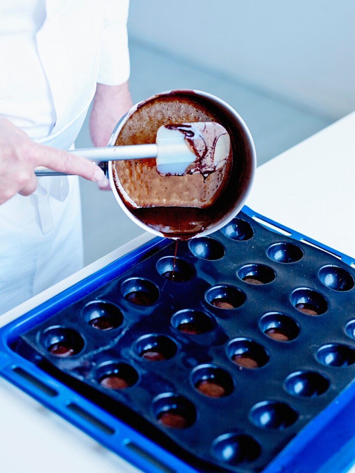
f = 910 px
Is the breadth of the white silicone spatula smaller than 2.4 cm? Return a boolean. false
What is the distance between the camera and the round mold cavity @ (235, 449)? roughly 93.1 cm
Based on this photo, what's the distance between the white silicone spatula @ (169, 150) and the round mold cavity @ (235, 449)? roughly 34.7 cm
Please estimate the real-world length of the round mold cavity @ (235, 449), taking its longest visible dimension. roughly 5.0 cm
